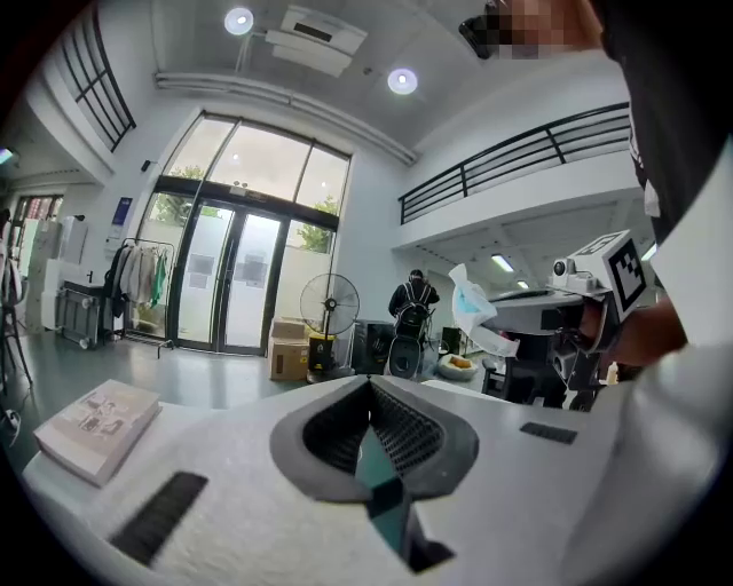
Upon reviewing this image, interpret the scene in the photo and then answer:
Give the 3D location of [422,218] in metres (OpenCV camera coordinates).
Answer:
(1.098, -1.430, 3.154)

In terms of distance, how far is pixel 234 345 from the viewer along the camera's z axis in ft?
7.776

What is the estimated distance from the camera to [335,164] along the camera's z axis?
3.476 metres

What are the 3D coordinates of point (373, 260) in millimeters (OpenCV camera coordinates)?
(165, -633, 3549)

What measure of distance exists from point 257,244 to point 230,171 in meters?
1.575

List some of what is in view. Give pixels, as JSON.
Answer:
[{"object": "book", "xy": [97, 420]}]

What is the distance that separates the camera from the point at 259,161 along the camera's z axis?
2583mm

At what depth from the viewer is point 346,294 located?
2.494 meters

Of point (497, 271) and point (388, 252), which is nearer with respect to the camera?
point (388, 252)

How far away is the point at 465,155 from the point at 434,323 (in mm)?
4139

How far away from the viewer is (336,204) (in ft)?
11.367

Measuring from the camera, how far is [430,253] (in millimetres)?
4491

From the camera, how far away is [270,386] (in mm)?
1778

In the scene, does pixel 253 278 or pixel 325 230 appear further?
pixel 325 230

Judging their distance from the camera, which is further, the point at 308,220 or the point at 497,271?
the point at 497,271

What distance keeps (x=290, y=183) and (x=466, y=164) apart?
11.020ft

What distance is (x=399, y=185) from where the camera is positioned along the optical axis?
4.015 m

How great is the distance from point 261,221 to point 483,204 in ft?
11.777
